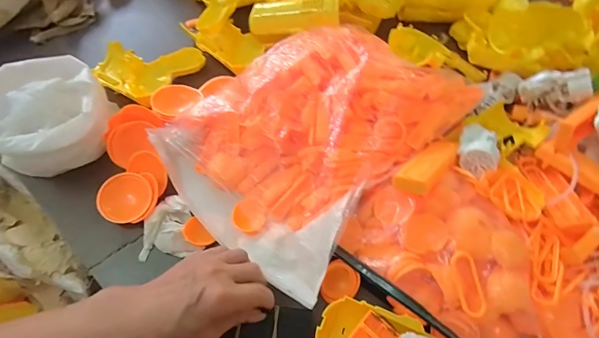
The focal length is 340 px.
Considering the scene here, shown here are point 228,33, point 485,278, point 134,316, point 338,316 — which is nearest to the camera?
point 134,316

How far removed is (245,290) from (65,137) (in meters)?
0.243

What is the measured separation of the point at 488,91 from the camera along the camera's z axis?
43.1 cm

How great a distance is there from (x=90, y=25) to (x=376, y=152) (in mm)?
484

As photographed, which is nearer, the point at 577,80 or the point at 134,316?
the point at 134,316

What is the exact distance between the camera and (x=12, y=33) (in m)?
0.500

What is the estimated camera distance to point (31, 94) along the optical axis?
389 millimetres

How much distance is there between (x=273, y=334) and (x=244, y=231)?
0.105 m

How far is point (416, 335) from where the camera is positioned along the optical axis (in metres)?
0.299

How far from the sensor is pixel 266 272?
1.095ft

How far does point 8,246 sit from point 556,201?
0.583m

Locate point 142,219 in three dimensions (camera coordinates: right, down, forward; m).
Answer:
(-0.166, 0.053, 0.365)

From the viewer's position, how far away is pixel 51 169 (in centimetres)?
37.9

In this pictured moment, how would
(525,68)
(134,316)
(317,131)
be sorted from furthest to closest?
(525,68), (317,131), (134,316)

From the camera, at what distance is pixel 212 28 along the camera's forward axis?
0.495 metres

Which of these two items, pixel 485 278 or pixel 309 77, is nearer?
pixel 485 278

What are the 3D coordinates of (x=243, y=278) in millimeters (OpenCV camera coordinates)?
(-47, 92, 290)

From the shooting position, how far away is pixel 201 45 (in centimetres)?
48.2

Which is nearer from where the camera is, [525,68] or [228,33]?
[525,68]

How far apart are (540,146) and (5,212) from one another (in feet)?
2.046

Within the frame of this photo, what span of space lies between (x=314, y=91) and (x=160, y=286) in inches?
9.80

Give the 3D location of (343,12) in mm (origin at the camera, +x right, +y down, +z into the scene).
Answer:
(66, -238, 523)

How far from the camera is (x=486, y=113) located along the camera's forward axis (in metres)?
0.434
